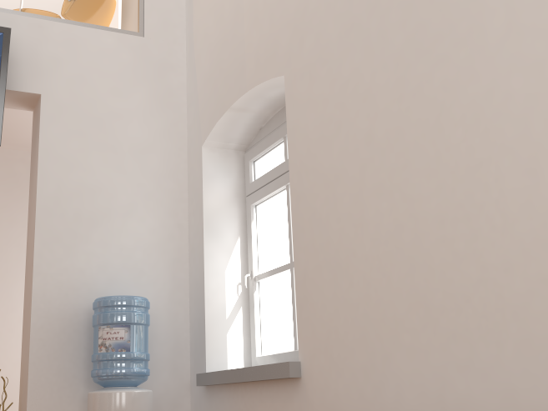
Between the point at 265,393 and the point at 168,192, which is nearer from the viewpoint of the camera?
the point at 265,393

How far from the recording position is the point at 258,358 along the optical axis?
5.02 metres

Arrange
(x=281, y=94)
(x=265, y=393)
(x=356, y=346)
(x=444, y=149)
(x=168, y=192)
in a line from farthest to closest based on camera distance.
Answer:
(x=168, y=192), (x=281, y=94), (x=265, y=393), (x=356, y=346), (x=444, y=149)

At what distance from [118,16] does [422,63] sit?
3304 mm

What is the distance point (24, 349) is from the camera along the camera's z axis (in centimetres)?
498

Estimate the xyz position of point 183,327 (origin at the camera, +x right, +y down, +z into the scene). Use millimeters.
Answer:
(-649, 876, 5315)

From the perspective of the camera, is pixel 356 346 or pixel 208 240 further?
pixel 208 240

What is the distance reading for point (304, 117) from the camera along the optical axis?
4.02m

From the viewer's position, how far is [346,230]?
11.7 ft

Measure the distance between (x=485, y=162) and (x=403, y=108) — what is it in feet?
1.92

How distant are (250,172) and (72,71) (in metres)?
1.52

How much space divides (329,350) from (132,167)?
246 cm

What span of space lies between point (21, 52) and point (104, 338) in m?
2.19

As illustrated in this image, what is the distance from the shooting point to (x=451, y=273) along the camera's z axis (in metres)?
2.87

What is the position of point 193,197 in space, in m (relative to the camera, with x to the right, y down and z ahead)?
(-0.60, -0.06, 5.47)

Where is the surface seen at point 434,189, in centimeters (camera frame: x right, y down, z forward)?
(64, -6, 299)

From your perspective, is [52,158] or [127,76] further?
[127,76]

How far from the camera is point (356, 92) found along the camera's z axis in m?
3.57

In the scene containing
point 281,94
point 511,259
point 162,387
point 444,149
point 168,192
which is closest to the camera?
point 511,259

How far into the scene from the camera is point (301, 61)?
410cm

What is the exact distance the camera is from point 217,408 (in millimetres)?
4771

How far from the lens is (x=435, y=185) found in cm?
299

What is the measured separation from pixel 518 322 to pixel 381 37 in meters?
1.49
